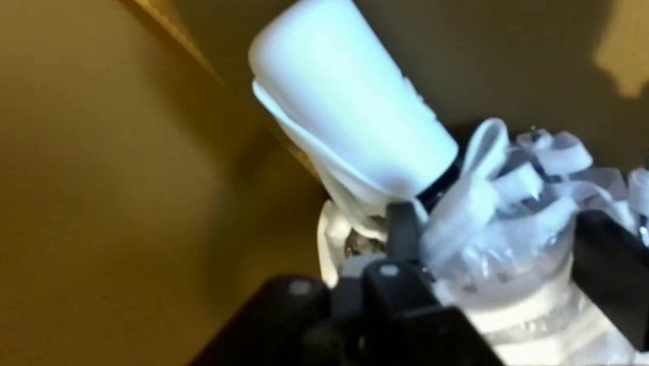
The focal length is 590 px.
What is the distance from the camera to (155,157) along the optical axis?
0.20 m

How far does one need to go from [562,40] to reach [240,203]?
12.3 cm

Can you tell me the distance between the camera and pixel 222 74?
0.721 feet

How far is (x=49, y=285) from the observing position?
165 millimetres

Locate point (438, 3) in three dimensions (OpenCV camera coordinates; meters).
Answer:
(0.033, -0.051, 0.165)

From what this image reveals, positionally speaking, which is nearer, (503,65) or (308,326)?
(308,326)

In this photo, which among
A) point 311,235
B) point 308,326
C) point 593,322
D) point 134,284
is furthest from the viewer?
point 311,235

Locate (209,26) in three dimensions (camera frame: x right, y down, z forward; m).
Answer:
(-0.039, -0.054, 0.210)

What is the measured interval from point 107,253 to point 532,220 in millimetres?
121

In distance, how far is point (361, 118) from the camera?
160mm

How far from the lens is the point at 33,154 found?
0.18m

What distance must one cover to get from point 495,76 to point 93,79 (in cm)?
13.1

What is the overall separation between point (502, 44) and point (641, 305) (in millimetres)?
80

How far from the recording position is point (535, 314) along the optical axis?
151 mm

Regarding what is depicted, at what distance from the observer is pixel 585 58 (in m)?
0.15

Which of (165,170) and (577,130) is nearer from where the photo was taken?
(577,130)

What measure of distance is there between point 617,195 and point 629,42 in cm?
4.2

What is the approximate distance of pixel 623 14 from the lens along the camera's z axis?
0.14m

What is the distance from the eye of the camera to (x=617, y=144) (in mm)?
162

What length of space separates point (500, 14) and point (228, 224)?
0.12m

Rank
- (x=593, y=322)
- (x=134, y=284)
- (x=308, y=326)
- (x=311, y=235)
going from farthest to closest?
(x=311, y=235) > (x=134, y=284) > (x=593, y=322) > (x=308, y=326)

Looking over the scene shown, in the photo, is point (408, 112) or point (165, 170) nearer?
point (408, 112)

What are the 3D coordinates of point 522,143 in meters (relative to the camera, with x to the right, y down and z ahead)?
(0.058, -0.012, 0.167)
